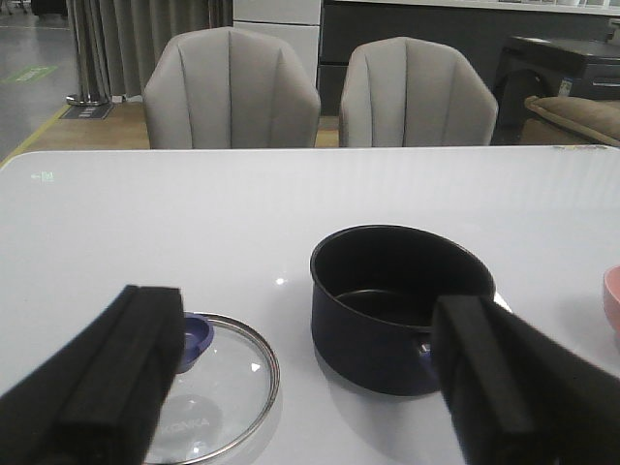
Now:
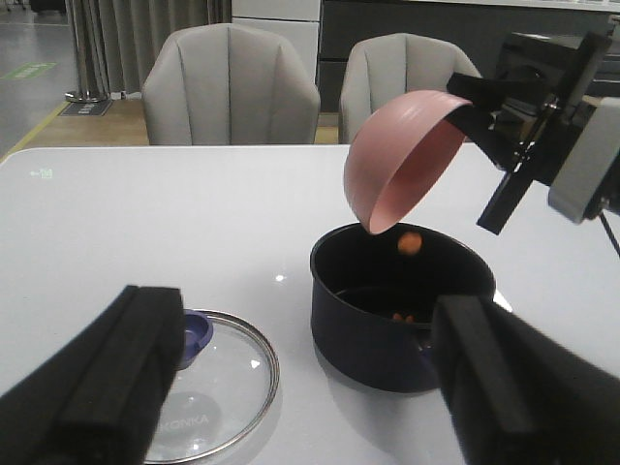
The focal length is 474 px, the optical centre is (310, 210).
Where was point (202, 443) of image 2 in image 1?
[203, 446]
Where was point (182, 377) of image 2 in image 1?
[183, 380]
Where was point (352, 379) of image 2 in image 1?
[352, 382]
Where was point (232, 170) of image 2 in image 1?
[232, 174]
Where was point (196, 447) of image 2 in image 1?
[196, 450]
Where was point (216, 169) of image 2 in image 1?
[217, 172]
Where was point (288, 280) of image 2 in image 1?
[288, 283]
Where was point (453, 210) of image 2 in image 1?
[453, 214]
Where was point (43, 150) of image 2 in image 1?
[44, 154]
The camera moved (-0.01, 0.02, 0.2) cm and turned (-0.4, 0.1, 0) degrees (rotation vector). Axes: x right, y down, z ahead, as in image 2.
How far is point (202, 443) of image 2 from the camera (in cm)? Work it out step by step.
Match in image 1: (203, 446)
Lens distortion: small
Corrected for the turn = (203, 446) rotated by (0.4, -0.1, 0) degrees = (202, 442)
Parallax in y = 442 - 443 = -1 px, too small to triangulate
Estimated depth ≈ 36.8 cm
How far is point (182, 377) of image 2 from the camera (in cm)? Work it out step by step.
Match in image 1: (183, 380)
Lens distortion: small
Corrected for the turn = (183, 380) rotated by (0.4, -0.1, 0) degrees = (182, 376)
Parallax in y = 376 - 377 = -1 px, too small to triangulate
Estimated depth ≈ 42.4 cm
